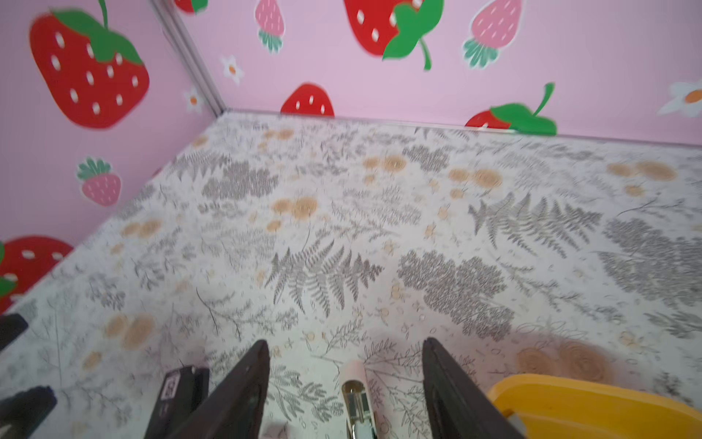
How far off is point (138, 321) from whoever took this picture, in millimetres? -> 326
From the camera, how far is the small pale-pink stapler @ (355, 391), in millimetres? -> 191
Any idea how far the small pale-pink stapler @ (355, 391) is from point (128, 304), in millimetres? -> 350
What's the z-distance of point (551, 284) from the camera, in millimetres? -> 274
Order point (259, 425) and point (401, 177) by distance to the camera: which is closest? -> point (259, 425)
